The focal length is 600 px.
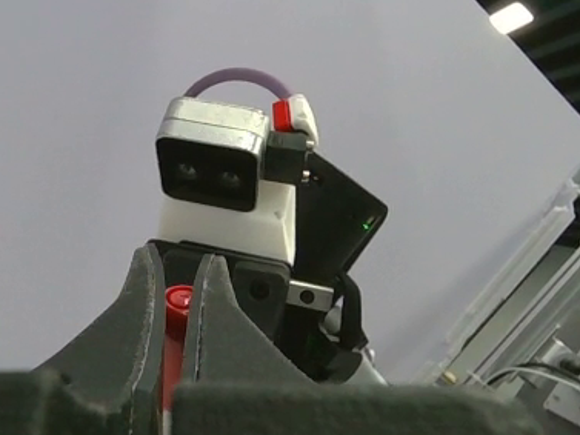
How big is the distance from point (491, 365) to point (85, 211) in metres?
0.566

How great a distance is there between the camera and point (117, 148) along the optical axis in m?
0.792

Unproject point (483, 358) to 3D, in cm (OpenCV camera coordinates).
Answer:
(24.7, 18.2, 81.9)

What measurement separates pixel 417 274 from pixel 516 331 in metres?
0.146

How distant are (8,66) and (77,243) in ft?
0.842

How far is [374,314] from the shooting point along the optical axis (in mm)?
885

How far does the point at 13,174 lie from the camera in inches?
30.25

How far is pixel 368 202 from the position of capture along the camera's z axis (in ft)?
1.024

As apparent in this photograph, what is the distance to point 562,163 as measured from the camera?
0.925 meters

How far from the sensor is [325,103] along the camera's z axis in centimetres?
84.6

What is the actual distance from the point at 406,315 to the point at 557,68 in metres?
2.668

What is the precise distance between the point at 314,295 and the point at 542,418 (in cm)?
74.6

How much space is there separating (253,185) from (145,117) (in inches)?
23.80

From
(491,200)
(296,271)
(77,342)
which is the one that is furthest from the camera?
(491,200)

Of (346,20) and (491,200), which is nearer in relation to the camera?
(346,20)

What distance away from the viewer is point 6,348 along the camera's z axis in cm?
77.2

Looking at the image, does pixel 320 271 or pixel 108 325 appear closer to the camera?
pixel 108 325

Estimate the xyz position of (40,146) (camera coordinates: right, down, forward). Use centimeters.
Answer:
(-33.5, -9.5, 77.4)

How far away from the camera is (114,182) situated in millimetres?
793

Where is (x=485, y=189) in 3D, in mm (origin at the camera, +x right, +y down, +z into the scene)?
(277, -41, 903)

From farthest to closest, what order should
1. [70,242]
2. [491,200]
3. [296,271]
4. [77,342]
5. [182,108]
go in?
[491,200]
[70,242]
[296,271]
[182,108]
[77,342]

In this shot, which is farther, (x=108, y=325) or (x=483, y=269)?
(x=483, y=269)

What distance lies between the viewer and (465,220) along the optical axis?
900mm
